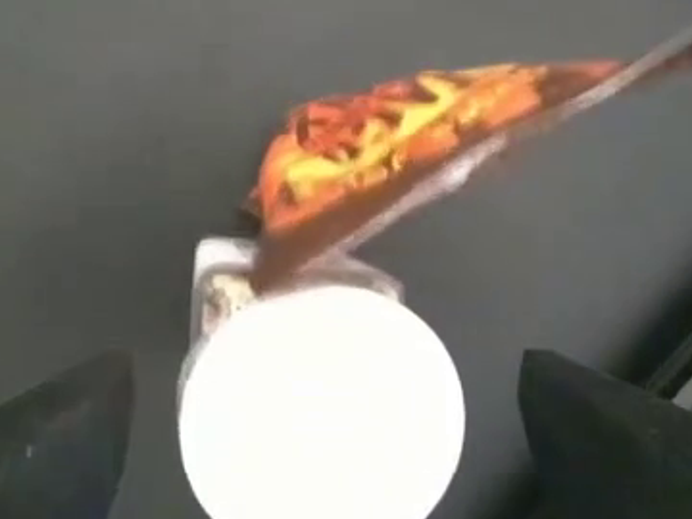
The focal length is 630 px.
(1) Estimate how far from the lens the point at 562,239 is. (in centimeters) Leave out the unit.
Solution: 20.6
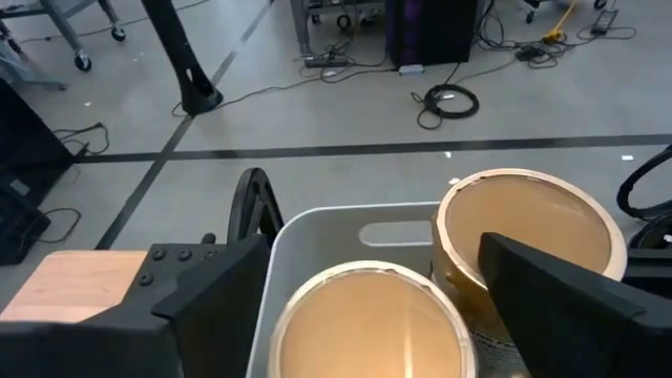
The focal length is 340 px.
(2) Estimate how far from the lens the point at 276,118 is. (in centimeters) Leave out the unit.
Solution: 187.4
